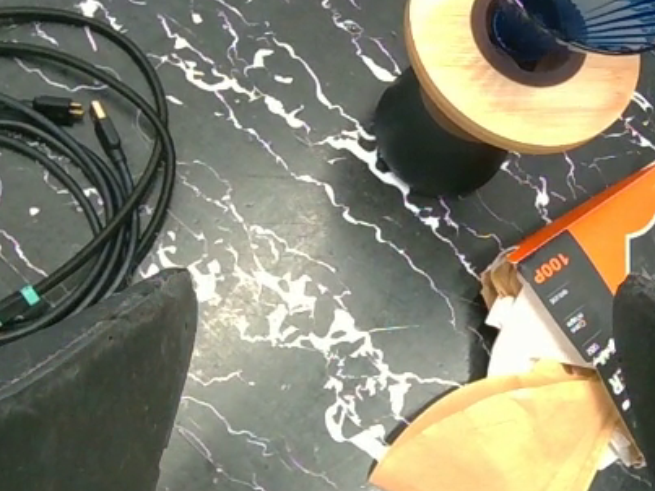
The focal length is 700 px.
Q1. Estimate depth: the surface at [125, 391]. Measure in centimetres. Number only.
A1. 12.1

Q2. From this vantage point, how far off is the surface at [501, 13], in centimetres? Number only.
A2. 31.1

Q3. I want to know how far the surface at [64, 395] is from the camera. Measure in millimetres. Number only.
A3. 100

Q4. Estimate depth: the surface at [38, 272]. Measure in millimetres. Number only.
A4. 408

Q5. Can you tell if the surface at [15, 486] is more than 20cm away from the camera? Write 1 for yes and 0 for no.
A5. 0

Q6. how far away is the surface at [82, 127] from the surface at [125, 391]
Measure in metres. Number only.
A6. 0.341

